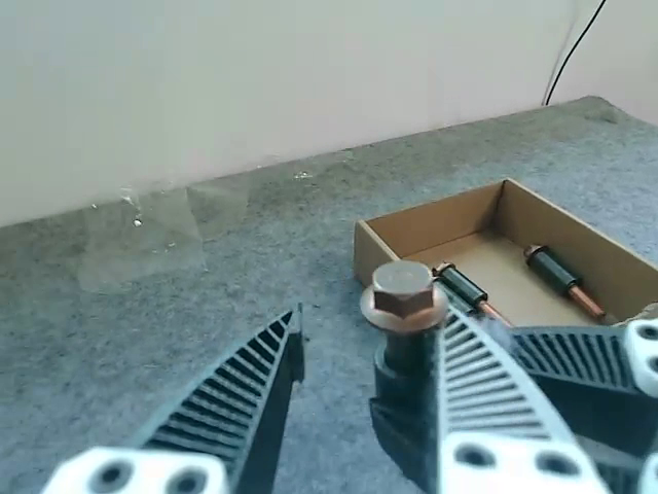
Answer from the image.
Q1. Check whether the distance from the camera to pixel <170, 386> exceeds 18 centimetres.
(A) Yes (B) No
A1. A

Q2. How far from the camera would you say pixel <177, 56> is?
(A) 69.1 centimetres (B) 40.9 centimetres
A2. B

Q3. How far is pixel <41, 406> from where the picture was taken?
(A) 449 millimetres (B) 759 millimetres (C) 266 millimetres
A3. C

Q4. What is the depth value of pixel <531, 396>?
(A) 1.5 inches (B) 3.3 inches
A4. B

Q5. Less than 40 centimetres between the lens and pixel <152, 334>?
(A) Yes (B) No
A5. A

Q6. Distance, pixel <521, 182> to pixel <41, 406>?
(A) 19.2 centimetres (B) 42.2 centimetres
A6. B

